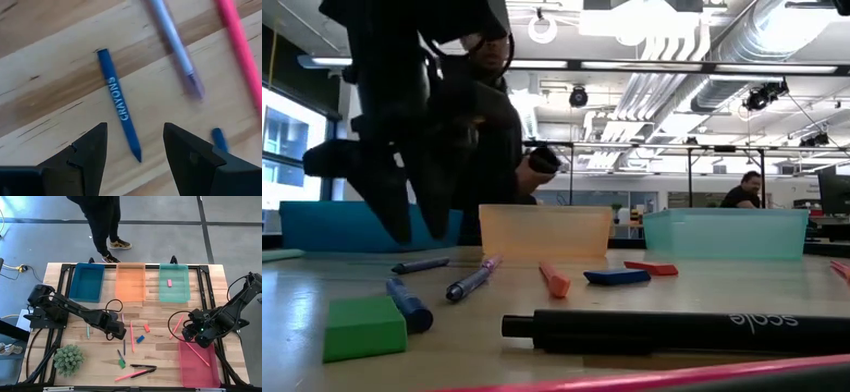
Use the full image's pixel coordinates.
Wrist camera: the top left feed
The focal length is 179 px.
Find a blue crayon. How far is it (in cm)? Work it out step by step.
Pixel: (119, 114)
Edges: (101, 50), (138, 160)
Apparent size = sqrt((138 - 101)^2 + (160 - 50)^2) = 116 px
True size: about 8.8 cm
Distance from the camera = focal length * true size / apparent size = 179 * 8.8 / 116 = 13.6 cm
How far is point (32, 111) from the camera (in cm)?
12.1
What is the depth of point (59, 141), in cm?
12.9
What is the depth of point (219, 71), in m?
0.14
